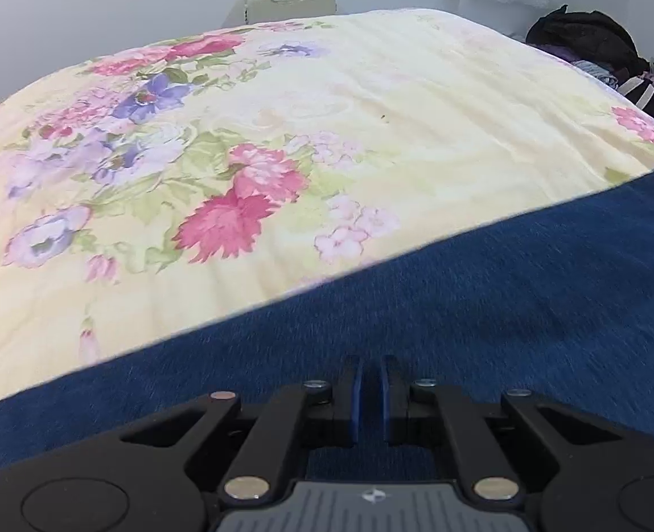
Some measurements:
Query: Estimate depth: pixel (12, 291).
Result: 24.0 cm
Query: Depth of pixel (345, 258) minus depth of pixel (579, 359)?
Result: 8.3 cm
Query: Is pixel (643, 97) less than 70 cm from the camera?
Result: no
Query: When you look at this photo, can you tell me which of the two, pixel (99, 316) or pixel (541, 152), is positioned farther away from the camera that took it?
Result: pixel (541, 152)
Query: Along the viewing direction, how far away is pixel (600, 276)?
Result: 17.8 cm
